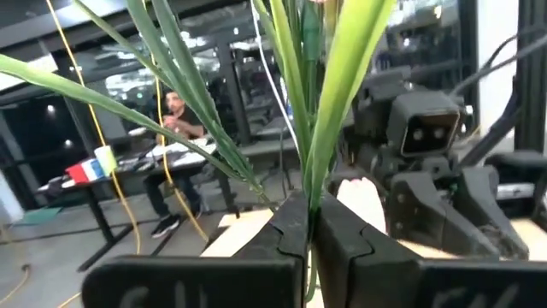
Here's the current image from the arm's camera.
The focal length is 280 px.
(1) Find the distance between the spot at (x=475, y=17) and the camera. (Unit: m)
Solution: 2.810 m
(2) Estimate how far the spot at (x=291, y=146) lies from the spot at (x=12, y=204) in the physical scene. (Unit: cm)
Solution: 431.3 cm
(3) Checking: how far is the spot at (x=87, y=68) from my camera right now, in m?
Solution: 3.240 m
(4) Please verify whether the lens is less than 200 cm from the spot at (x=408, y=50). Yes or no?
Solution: No
